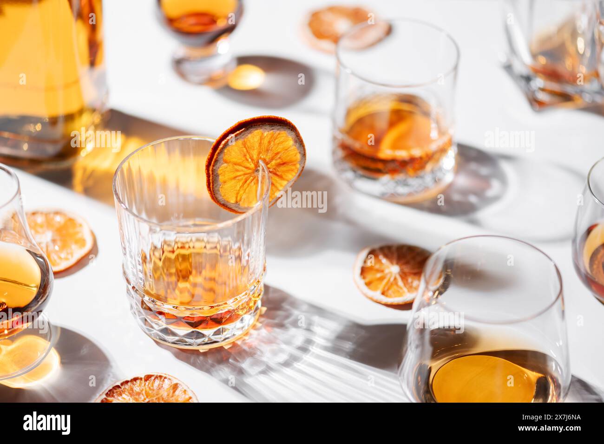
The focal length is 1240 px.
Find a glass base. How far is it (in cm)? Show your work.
Pixel: (189, 331)
Endpoints: (137, 321), (247, 331)
Apparent size = sqrt((247 - 137)**2 + (331 - 321)**2) = 110 px
True size ~ 6.0 cm
Distance from the camera = focal length * true size / apparent size = 1240 * 6.0 / 110 = 67.6 cm
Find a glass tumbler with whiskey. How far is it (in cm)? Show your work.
Pixel: (187, 246)
Endpoints: (156, 141), (216, 346)
Apparent size = sqrt((216 - 156)**2 + (346 - 141)**2) = 214 px
True size ~ 11.6 cm
Distance from the camera = focal length * true size / apparent size = 1240 * 11.6 / 214 = 67.2 cm
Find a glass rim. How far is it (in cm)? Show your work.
Pixel: (181, 227)
Endpoints: (112, 180), (268, 205)
Apparent size = sqrt((268 - 112)**2 + (205 - 180)**2) = 158 px
True size ~ 8.0 cm
Distance from the camera = focal length * true size / apparent size = 1240 * 8.0 / 158 = 62.8 cm
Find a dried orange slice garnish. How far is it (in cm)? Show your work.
Pixel: (149, 390)
Endpoints: (103, 391), (190, 389)
Apparent size = sqrt((190 - 103)**2 + (391 - 389)**2) = 87 px
True size ~ 4.6 cm
Distance from the camera = focal length * true size / apparent size = 1240 * 4.6 / 87 = 65.6 cm
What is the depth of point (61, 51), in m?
0.73
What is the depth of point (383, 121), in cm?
77.5
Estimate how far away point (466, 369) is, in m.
0.64
